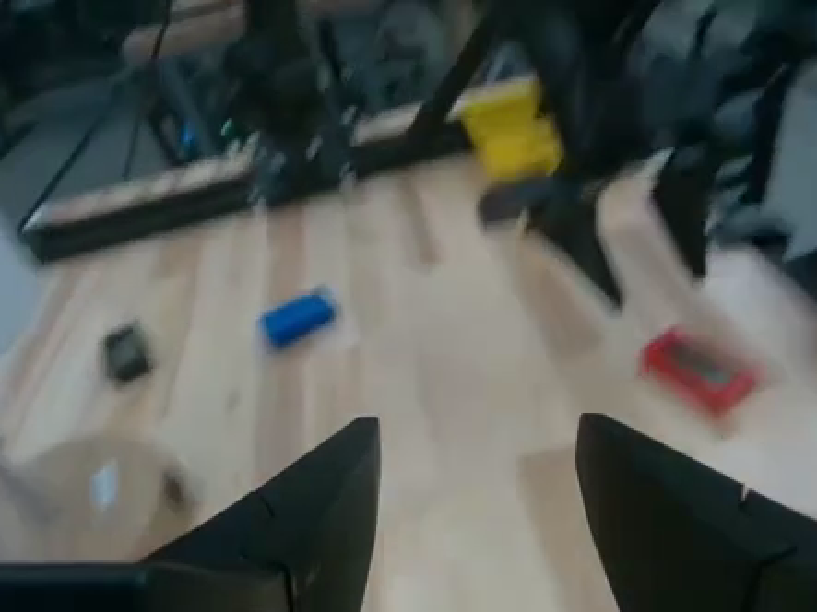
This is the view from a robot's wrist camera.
<question>Would a gripper moving from the red plug block @ <705, 375> to the blue block @ <307, 314> need to go leftward in the frame?</question>
<answer>Yes</answer>
<question>If this photo were mirrored by mistake, on which side of the red plug block @ <705, 375> would the blue block @ <307, 314> appear, left or right?</question>
<answer>Right</answer>
